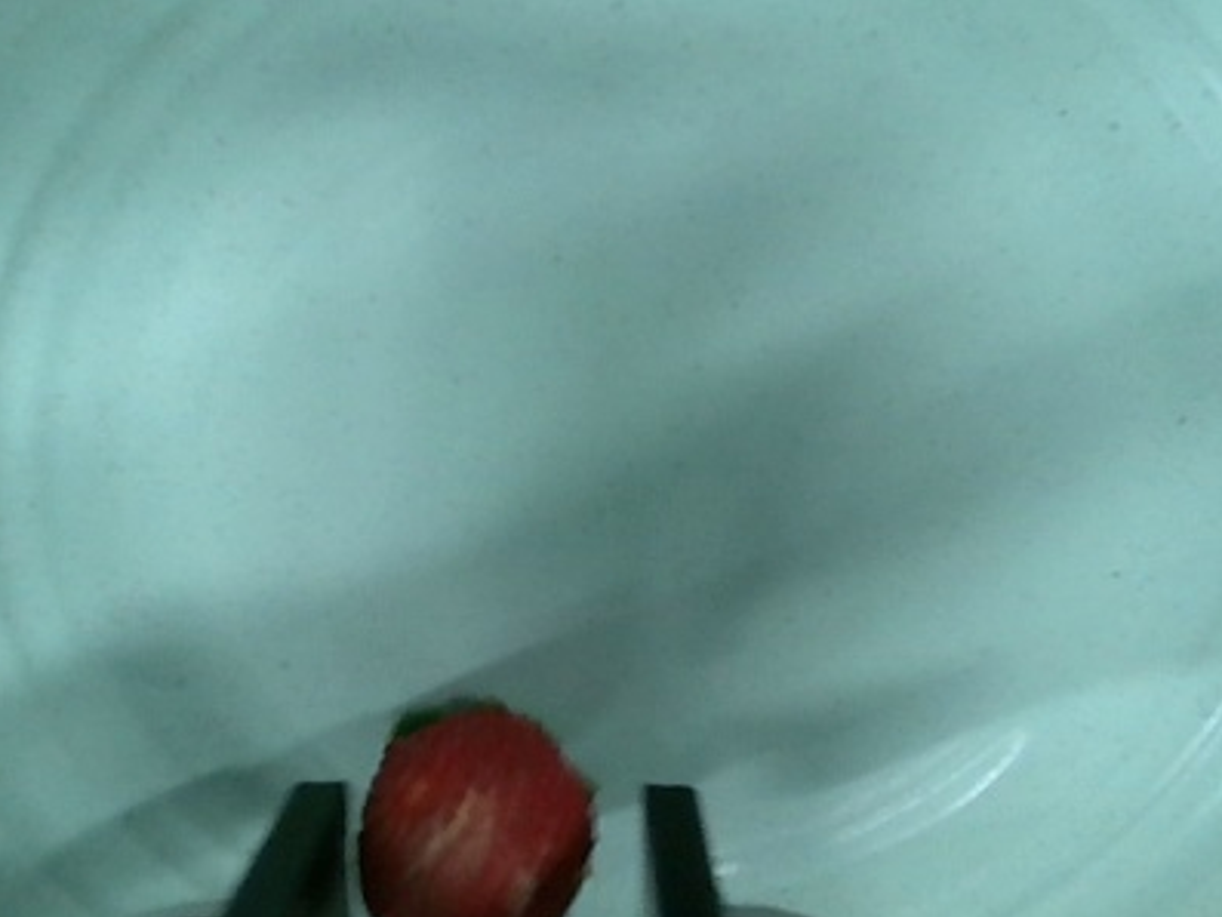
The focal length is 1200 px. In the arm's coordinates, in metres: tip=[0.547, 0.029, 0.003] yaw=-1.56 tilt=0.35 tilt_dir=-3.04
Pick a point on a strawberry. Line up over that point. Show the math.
Strawberry: at (478, 804)
Spot straight below the gripper: (491, 852)
Gap right in the picture ~ 0.000 m
Gap up in the picture ~ 0.023 m
Picture right, in the arm's axes = (cos(yaw), sin(yaw)) = (cos(-1.56), sin(-1.56)) = (0.011, -1.000)
Picture up, in the arm's axes = (-sin(yaw), cos(yaw)) = (1.000, 0.011)
Move = gap right * picture right + gap up * picture up = 0.000 * (0.011, -1.000) + 0.023 * (1.000, 0.011) = (0.023, 0.000) m
New position = tip + move = (0.547, 0.029) + (0.023, 0.000) = (0.570, 0.029) m
Length of the move = sqrt(0.023**2 + 0.000**2) = 0.023 m
Already lined up (within 0.02 m)? 0.023 >= 0.02, so no
